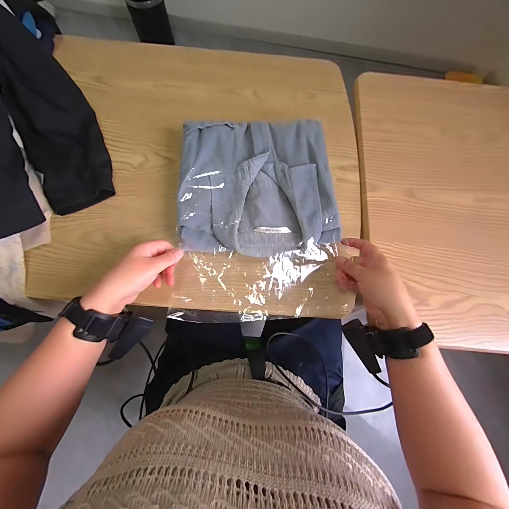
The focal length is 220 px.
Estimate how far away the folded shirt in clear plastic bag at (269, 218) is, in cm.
37.7
